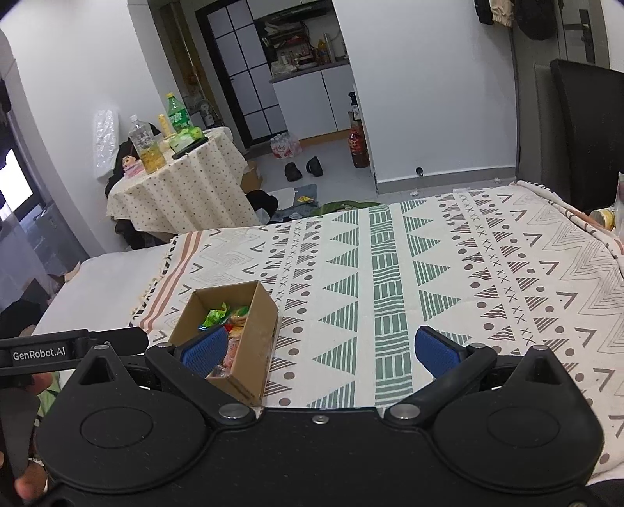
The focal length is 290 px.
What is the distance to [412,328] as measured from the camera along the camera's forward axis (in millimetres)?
449

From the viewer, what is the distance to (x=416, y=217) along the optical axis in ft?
2.220

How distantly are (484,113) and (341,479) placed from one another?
70.02 inches

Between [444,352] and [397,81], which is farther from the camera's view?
[397,81]

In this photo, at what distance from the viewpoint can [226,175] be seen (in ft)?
3.414

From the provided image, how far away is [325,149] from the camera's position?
2.576m

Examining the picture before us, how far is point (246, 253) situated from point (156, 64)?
1.607 meters

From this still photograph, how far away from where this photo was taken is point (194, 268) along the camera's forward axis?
795 mm

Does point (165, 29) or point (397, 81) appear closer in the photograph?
point (397, 81)

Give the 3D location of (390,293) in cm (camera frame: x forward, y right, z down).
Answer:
(52.4, 13.0, 6.9)

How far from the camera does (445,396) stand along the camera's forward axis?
6.1 centimetres

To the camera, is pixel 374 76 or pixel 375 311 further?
pixel 374 76

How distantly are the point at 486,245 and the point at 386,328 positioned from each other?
0.923 ft

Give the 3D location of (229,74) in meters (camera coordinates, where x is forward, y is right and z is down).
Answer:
(2.791, -1.053, -2.113)

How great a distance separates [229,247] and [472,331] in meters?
0.671

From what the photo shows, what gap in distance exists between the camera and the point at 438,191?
157.9 cm

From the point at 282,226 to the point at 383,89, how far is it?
3.416 ft

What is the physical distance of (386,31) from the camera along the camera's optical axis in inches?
43.68

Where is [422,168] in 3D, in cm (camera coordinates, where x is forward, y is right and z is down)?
(160.6, 60.8, -52.4)

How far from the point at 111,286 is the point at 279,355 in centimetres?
78.5

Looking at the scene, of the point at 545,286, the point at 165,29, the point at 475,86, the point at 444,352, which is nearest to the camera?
the point at 444,352

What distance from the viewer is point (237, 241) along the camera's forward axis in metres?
0.834

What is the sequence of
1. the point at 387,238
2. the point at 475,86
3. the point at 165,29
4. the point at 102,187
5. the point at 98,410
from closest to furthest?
the point at 98,410 < the point at 387,238 < the point at 475,86 < the point at 102,187 < the point at 165,29
